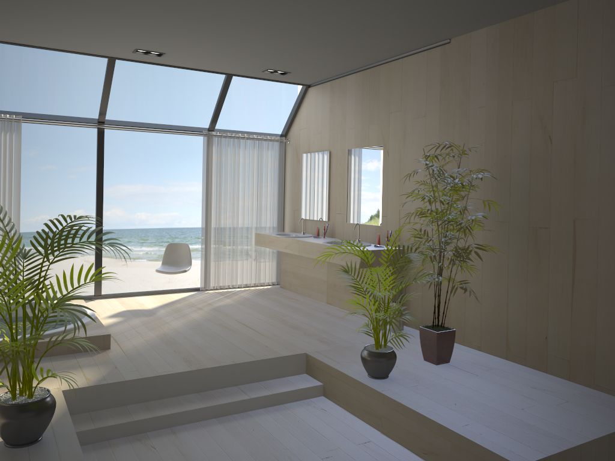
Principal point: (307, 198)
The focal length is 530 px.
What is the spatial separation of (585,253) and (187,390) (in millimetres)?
3003

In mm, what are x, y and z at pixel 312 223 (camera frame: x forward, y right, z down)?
(6945, 59, 326)

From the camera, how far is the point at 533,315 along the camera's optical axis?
4.09 m

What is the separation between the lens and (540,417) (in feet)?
10.4

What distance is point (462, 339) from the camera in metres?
4.70

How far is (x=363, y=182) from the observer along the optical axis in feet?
19.7

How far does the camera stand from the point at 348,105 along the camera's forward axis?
626 cm

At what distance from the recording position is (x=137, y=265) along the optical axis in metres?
16.5

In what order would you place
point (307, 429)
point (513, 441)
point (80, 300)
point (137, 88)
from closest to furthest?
point (513, 441) < point (307, 429) < point (80, 300) < point (137, 88)

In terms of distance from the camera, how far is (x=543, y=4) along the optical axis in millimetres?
3958

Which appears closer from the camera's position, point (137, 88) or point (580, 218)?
point (580, 218)

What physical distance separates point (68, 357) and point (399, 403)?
2.56m

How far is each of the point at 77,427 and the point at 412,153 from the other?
12.1 feet

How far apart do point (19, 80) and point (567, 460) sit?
16.1m

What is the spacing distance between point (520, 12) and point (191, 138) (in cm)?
1388

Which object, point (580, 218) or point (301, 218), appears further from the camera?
point (301, 218)

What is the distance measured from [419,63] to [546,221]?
81.0 inches

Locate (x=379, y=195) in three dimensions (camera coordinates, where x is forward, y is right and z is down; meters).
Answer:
(5.74, 0.78, -0.03)

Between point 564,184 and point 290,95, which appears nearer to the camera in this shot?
point 564,184

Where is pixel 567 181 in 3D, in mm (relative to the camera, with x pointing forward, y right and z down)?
(3854, 1887, -124)

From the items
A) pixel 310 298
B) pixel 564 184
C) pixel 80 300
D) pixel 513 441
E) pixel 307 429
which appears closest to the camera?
pixel 513 441

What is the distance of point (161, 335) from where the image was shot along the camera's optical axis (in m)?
4.80

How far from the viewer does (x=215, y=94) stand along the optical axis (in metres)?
17.1
